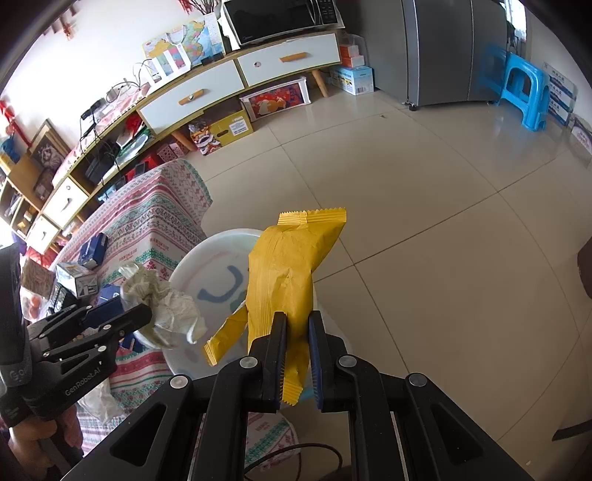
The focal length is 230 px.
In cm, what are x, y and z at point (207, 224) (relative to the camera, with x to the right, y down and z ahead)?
(-30.0, -12.1, 71.2)

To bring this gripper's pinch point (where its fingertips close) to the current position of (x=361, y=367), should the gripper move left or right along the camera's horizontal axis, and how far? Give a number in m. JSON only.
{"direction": "right", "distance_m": 0.022}

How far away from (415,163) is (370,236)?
34.6 cm

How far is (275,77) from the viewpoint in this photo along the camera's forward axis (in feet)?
2.576

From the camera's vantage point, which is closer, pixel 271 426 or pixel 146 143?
pixel 271 426

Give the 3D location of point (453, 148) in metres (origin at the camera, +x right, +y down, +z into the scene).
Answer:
(0.594, -0.426, 0.639)

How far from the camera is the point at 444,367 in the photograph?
0.375m

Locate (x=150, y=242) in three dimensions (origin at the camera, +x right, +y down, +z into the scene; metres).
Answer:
(-0.214, -0.027, 0.282)

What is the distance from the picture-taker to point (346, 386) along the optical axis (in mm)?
69

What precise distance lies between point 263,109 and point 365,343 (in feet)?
3.599

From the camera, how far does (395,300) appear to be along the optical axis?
47.0 centimetres

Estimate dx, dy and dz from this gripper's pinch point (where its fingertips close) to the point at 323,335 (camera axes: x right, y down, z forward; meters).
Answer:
(0.010, -0.003, -0.032)

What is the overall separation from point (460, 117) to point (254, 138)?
3.279 feet

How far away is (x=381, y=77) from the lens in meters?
0.819

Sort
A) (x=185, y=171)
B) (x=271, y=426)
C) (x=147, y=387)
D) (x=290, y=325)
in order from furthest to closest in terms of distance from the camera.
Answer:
(x=185, y=171), (x=271, y=426), (x=147, y=387), (x=290, y=325)

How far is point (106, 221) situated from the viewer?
350mm

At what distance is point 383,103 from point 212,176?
870mm

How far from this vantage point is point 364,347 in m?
0.441

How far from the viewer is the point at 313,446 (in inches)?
13.83

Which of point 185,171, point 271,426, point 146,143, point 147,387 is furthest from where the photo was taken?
point 146,143

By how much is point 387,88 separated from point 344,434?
1.360 meters

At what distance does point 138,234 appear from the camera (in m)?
0.300

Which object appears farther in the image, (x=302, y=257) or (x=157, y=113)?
(x=157, y=113)

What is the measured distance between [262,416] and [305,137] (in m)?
0.912

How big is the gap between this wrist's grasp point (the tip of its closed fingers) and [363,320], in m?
0.379

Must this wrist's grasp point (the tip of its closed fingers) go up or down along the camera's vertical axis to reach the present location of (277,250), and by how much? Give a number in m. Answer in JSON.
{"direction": "up", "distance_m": 0.042}

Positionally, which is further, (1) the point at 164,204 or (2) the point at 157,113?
(2) the point at 157,113
